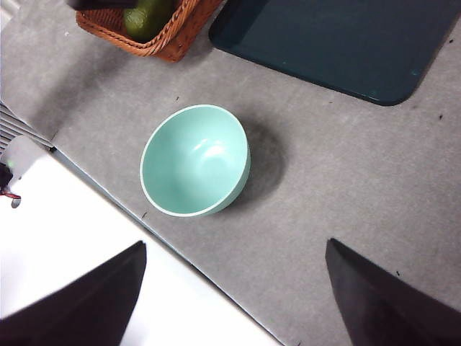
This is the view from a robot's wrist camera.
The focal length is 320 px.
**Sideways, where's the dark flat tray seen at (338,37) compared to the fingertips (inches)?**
right: 5 in

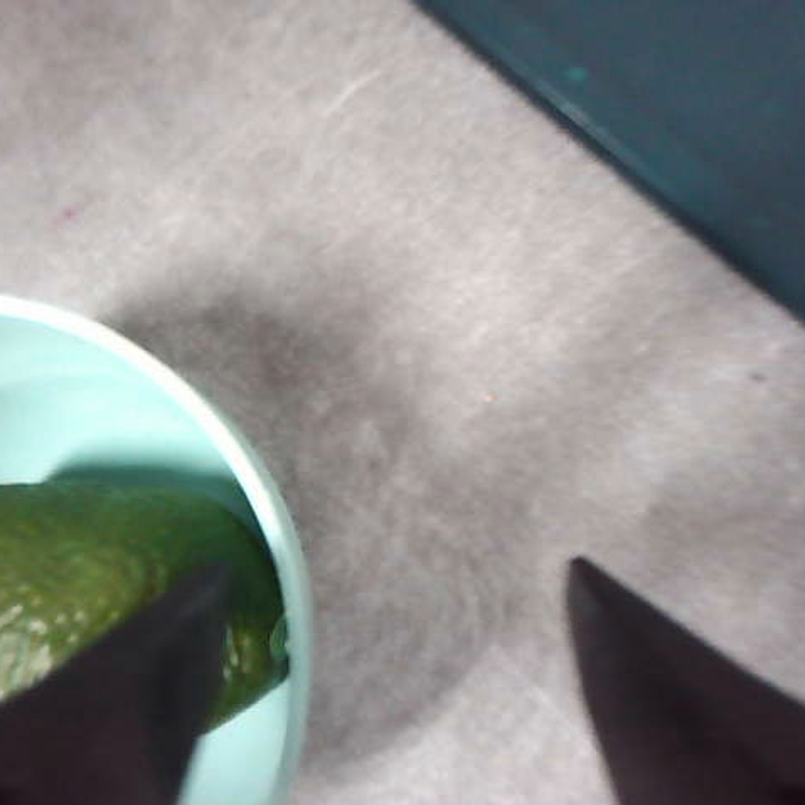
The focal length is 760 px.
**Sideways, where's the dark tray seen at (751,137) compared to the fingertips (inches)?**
right: 3 in

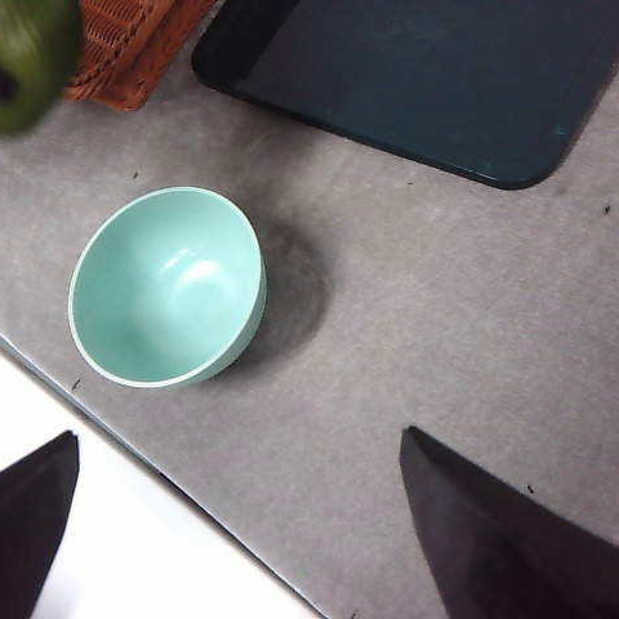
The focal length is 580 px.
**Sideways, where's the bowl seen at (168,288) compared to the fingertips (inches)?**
left: 2 in

